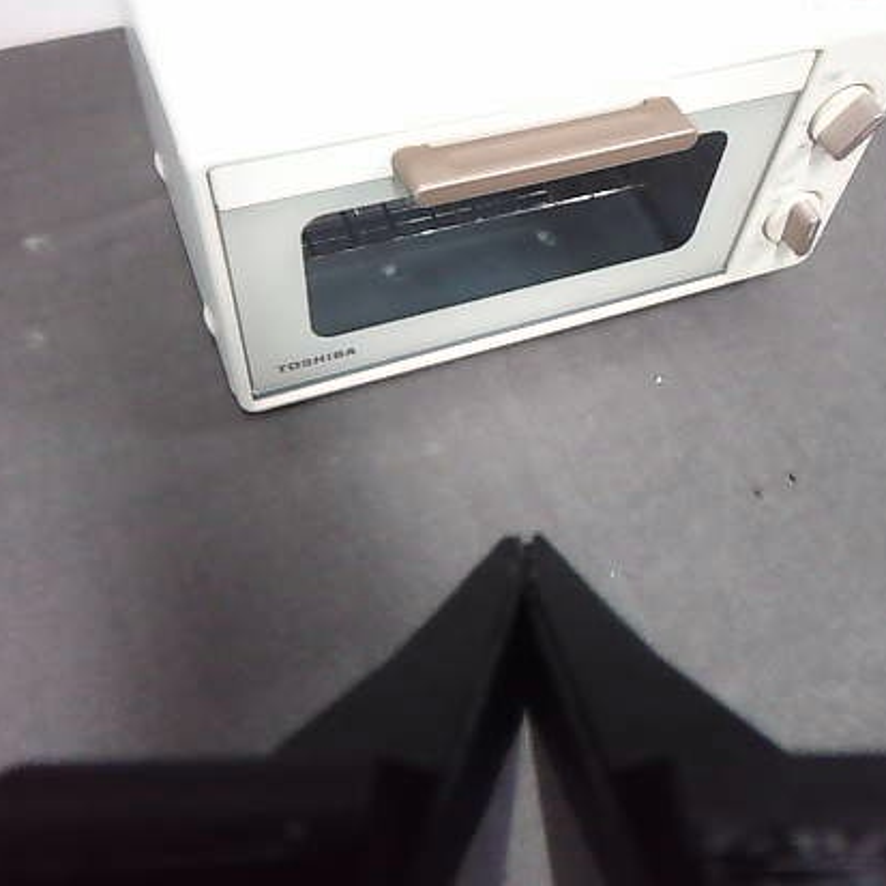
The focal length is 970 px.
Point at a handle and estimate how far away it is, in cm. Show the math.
Location: (522, 157)
Edges: (400, 180), (690, 123)
Size in the image = √((690 - 400)² + (180 - 123)²) = 296 px
True size ≈ 13.4 cm
Depth = focal length × true size / size in the image = 970 × 13.4 / 296 = 43.9 cm
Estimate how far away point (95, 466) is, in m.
0.517
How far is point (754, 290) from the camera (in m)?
0.639
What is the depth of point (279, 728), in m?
0.450
